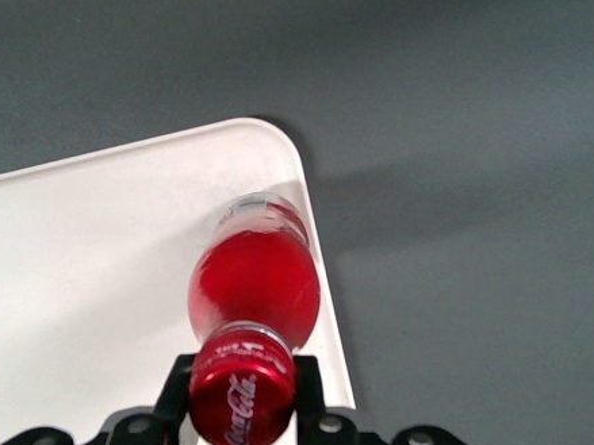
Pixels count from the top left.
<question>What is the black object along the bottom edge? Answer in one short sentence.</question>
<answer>It is the gripper holding the camera.</answer>
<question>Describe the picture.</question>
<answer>A black gripper is at a red Coca-Cola bottle on a white tray, which rests on a plain grey surface.</answer>
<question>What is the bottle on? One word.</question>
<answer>Tray</answer>
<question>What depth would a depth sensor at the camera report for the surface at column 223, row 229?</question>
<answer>21.6 cm.</answer>
